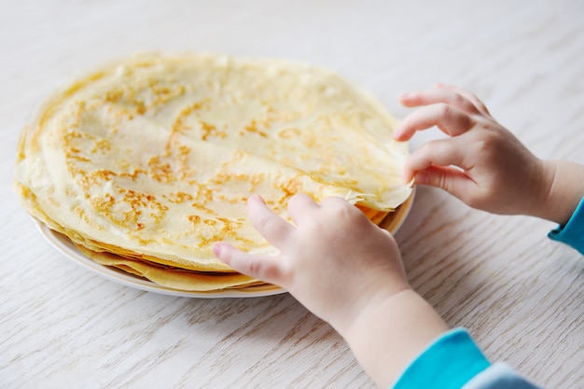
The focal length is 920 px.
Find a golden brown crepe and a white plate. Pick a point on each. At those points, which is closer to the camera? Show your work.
Golden brown crepe: pixel (200, 158), depth ≈ 52.9 cm
White plate: pixel (157, 287), depth ≈ 45.9 cm
Depths: 45.9 < 52.9
Closer: white plate
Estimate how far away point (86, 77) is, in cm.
57.6
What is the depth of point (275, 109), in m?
0.574
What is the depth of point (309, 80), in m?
0.592
